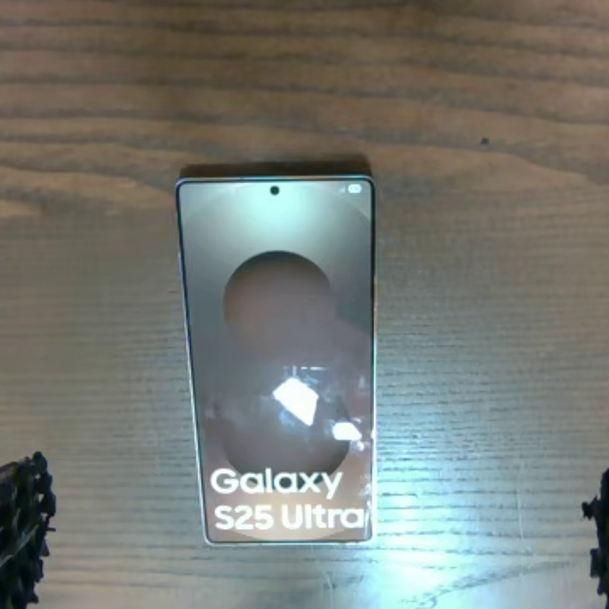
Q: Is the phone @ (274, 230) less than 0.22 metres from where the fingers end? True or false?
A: true
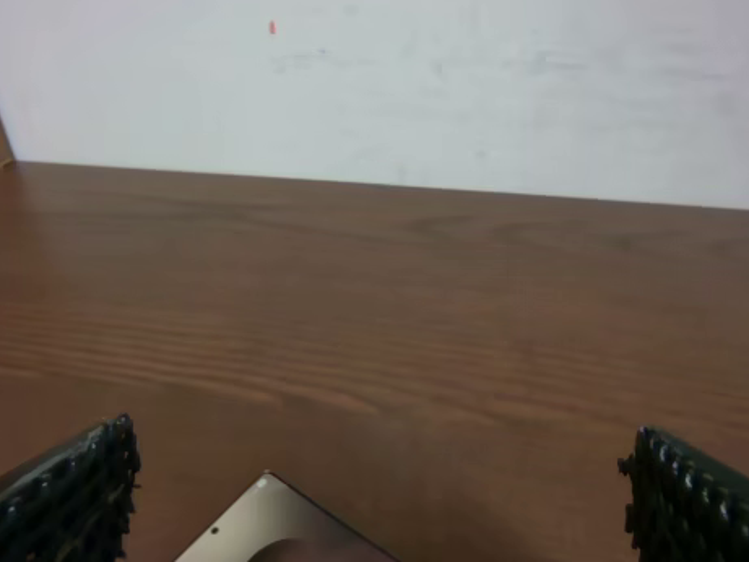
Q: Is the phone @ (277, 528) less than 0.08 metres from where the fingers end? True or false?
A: false
